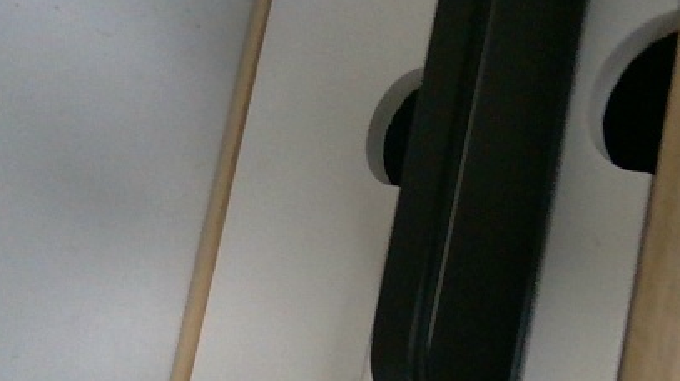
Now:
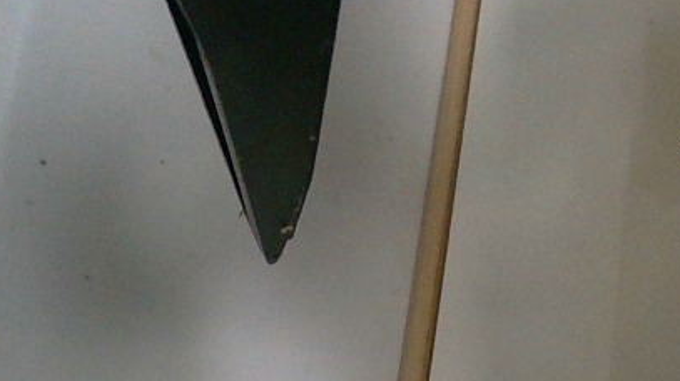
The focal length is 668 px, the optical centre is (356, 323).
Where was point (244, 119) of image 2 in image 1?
moved
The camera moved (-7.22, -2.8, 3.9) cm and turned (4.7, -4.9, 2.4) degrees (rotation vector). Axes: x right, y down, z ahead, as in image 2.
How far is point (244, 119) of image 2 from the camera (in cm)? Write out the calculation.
Match in image 1: it moved, so can't triangulate
Estimated depth ≈ 8.5 cm
